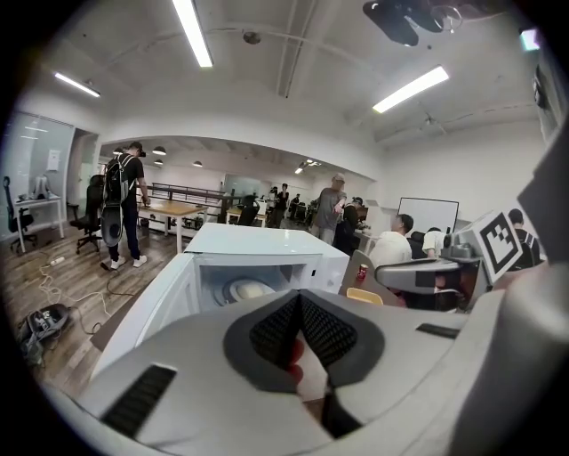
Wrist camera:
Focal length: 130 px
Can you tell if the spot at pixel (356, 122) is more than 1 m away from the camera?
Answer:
Yes.
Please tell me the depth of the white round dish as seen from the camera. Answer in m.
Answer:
0.42 m.
